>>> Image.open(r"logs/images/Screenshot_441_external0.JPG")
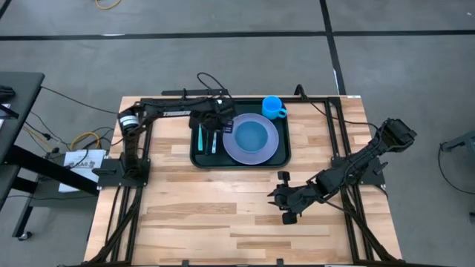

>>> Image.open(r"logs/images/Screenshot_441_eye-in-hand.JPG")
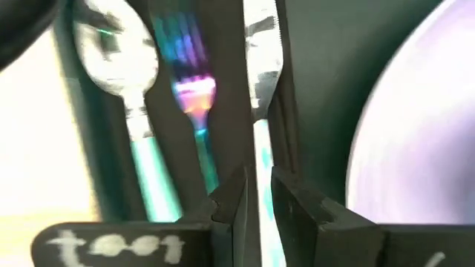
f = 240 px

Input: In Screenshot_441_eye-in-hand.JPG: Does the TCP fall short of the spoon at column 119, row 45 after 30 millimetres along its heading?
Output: Yep
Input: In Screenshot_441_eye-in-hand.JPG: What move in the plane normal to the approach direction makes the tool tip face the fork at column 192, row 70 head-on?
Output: You'd go 39 millimetres left and 43 millimetres up.
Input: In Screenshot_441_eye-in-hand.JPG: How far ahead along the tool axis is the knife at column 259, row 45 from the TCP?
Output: 54 millimetres forward.
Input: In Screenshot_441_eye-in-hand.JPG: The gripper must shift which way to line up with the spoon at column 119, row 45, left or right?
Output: The answer is left.
